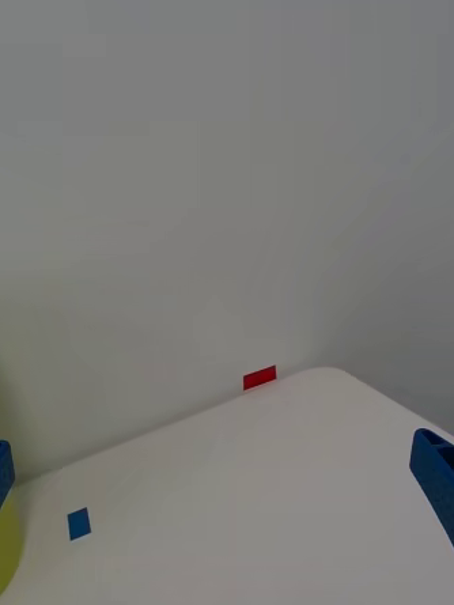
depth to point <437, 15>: 594 mm
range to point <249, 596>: 371 mm
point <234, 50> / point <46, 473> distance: 477 mm
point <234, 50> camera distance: 525 mm
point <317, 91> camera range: 571 mm
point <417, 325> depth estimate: 719 mm
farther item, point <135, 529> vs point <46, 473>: point <46, 473>
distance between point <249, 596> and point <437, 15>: 611 mm
